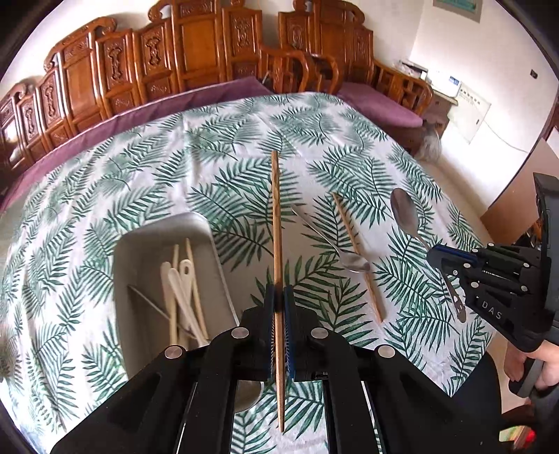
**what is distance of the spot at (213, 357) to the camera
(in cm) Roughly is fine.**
about 7 cm

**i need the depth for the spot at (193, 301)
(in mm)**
about 222 mm

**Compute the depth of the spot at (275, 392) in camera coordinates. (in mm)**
about 180 mm

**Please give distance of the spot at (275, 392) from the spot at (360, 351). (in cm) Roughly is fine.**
about 16 cm

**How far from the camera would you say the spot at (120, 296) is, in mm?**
about 175 mm

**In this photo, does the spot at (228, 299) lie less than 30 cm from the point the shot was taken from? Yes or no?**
yes

